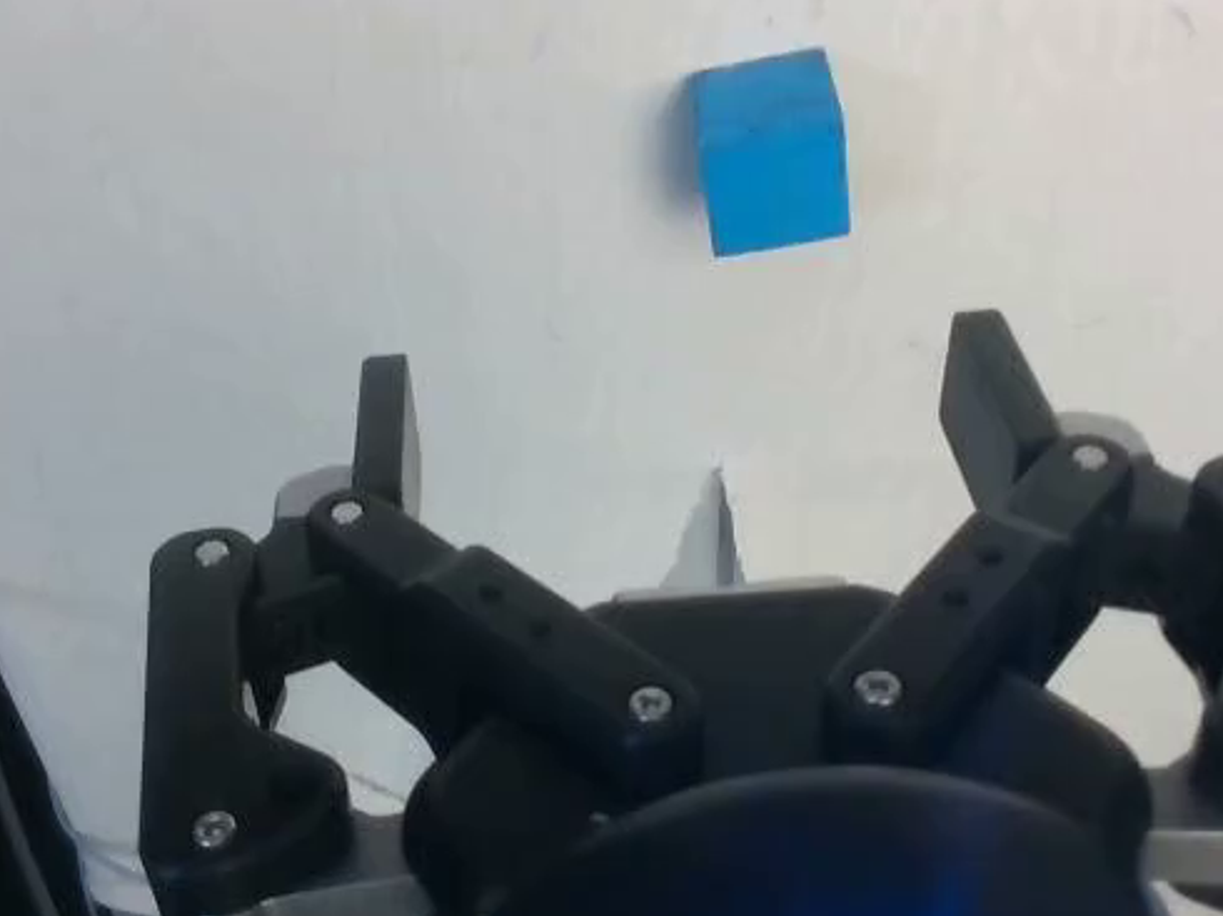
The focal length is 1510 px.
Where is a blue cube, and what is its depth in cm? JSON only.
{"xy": [769, 116], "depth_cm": 52.8}
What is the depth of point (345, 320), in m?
0.642
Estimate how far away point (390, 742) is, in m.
0.838
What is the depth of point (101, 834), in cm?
91.4
